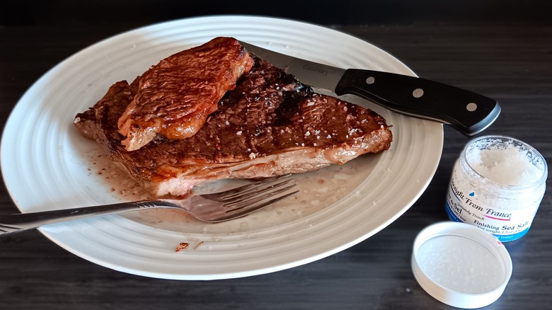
**Can u tell how long the fork tines seen at (260, 194) is
I need it in cm. Number only.**
4.5

**Can you estimate how wide the knife seen at (393, 92) actually is? I need it in cm. Number only.**
2.1

**Teleop here, how wide is the salt jar seen at (497, 185) so I can set the jaws? I need it in cm. Number only.**
5.7

**How far is the salt jar seen at (497, 185) from me, looking through this camera? I need it in cm. Number only.**
47.4

